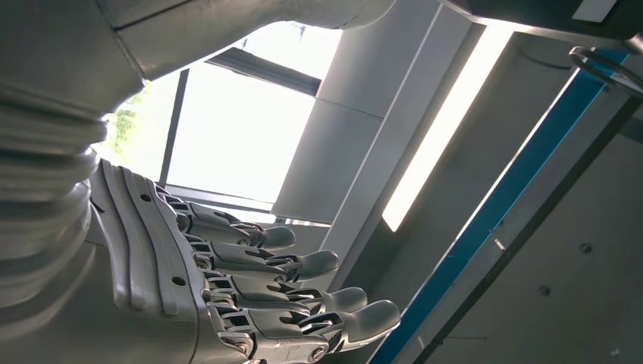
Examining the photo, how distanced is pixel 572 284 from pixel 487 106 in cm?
92.1

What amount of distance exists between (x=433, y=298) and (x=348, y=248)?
34.41 inches

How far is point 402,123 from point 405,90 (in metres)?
0.18

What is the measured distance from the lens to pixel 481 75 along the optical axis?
131.1 cm

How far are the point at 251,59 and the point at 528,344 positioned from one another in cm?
201.9

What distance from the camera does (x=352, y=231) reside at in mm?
2150

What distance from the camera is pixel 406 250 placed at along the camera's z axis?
209.0 centimetres

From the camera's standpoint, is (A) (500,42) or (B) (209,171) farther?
(B) (209,171)

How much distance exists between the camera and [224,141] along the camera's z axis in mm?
1971

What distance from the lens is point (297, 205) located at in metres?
2.05

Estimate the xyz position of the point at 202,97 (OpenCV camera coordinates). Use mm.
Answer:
(-666, -498, 1829)

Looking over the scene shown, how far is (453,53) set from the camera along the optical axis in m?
1.74

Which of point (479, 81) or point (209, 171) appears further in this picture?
point (209, 171)

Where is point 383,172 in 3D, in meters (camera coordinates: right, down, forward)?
(0.381, -0.082, 1.990)

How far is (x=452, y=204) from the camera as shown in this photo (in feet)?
6.09

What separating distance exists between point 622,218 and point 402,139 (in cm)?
104.0

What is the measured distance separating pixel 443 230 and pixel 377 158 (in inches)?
22.32

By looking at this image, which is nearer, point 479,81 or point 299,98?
point 479,81

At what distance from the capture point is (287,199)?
2023 millimetres

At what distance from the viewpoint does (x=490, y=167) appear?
1691mm

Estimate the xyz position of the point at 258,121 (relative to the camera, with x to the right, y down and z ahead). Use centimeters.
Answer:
(-37.0, -38.5, 195.7)
